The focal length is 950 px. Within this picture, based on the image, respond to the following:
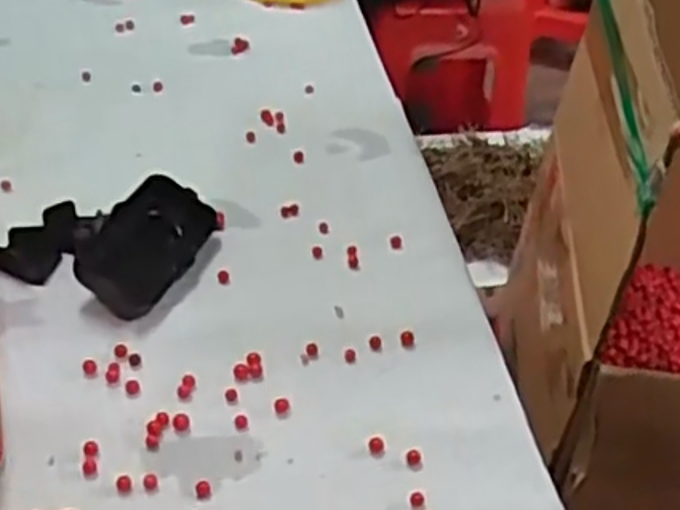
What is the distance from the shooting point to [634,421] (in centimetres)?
56.6

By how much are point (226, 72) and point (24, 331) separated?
38.4 cm

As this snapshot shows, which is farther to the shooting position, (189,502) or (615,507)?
(615,507)

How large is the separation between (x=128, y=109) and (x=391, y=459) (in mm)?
404

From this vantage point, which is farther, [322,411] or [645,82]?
[645,82]

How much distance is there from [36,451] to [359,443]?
15.3 cm

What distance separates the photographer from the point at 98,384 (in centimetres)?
48.2

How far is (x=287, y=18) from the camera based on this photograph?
945mm

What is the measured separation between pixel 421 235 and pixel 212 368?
18.5 centimetres

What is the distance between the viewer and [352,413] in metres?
0.478

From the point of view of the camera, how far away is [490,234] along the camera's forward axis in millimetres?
1259

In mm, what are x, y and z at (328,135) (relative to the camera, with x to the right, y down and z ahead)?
(-9, -91, 726)

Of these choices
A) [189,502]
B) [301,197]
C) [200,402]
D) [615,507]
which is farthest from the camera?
[301,197]

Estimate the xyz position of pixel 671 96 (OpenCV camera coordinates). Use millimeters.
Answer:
(171, -82, 498)

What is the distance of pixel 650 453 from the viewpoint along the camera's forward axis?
57.7 cm

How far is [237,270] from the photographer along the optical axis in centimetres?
56.8

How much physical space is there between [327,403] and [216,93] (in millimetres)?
374

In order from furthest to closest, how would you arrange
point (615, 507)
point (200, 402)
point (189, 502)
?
1. point (615, 507)
2. point (200, 402)
3. point (189, 502)

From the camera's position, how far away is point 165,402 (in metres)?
0.473

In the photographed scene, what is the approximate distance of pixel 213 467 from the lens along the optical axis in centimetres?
44.5

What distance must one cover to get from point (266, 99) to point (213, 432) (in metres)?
0.374

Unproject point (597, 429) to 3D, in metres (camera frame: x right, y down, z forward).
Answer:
(0.153, 0.104, 0.567)

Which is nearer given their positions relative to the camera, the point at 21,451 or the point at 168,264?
the point at 21,451
